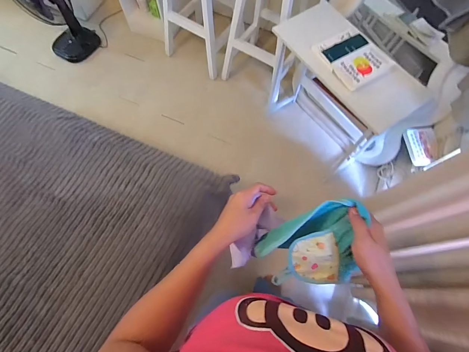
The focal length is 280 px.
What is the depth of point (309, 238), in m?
0.430
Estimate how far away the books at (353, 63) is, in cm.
100.9
